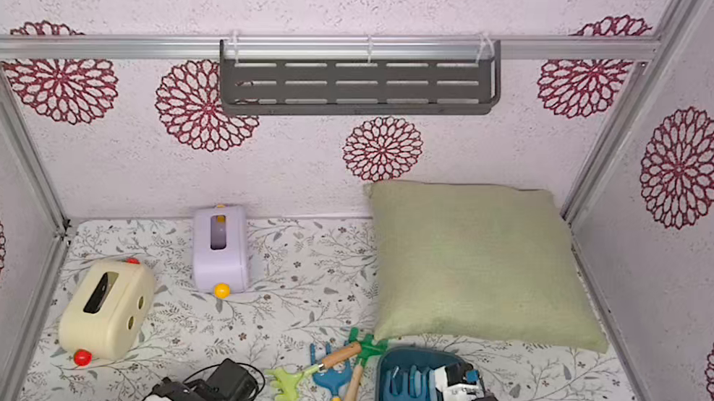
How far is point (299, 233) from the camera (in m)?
1.218
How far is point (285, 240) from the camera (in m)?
1.211
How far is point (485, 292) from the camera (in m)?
0.962
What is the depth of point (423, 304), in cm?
96.8
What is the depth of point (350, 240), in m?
1.212
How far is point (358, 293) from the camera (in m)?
1.116
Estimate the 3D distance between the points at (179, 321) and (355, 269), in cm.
38.3
